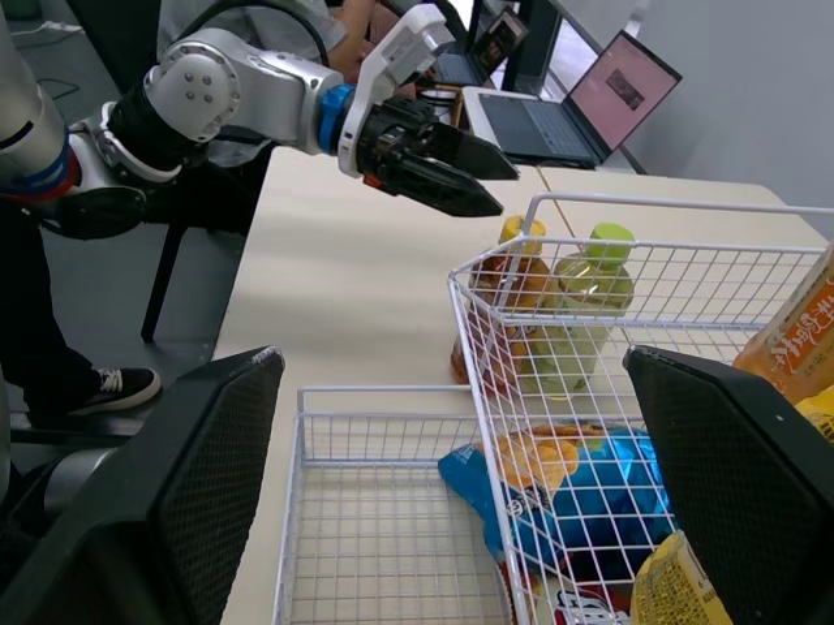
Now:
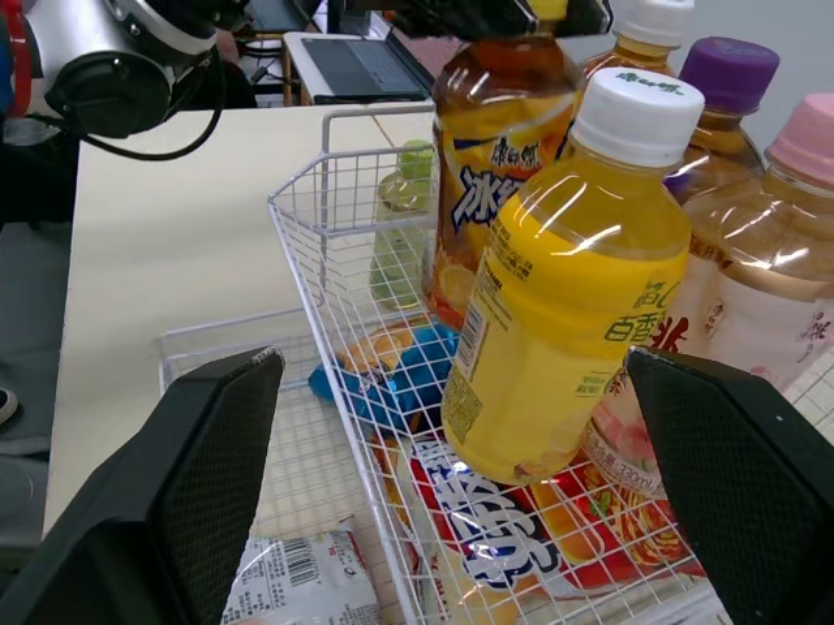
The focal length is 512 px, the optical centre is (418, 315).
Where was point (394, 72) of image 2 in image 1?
[566, 135]
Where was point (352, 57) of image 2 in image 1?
[526, 117]
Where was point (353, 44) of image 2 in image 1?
[529, 104]
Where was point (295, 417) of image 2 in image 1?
[417, 503]
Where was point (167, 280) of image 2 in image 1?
[317, 321]
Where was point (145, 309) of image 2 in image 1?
[291, 347]
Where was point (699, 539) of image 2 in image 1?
on the gripper
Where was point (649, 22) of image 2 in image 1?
out of view
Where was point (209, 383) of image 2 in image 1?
on the gripper
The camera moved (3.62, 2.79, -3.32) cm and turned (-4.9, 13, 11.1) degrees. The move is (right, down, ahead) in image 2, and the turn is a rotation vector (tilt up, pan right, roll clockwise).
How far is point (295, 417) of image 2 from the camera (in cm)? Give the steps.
Same point in image 1: (417, 503)
Lens distortion: small
With the camera's turn undone = (417, 503) rotated by (4.9, -13, -11.1) degrees = (333, 466)
Parallax in y = 466 - 417 = 49 px
Pixels from centre = 466 - 315 = 151 px
Depth = (focal length · move down - pixels from centre · move ahead) / parallax = (512 · 2.79 - 151 · (-3.32)) / 49 = (1428.48 - (-501.32)) / 49 = 1929.8 / 49 = 39.4 cm
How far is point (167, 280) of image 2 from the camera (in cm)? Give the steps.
Same point in image 1: (317, 321)
Lens distortion: small
With the camera's turn undone = (317, 321) rotated by (4.9, -13, -11.1) degrees = (188, 309)
Parallax in y = 309 - 280 = 29 px
Pixels from centre = 309 - 315 = -6 px
Depth = (focal length · move down - pixels from centre · move ahead) / parallax = (512 · 2.79 - (-6) · (-3.32)) / 29 = (1428.48 - 19.92) / 29 = 1408.56 / 29 = 48.6 cm
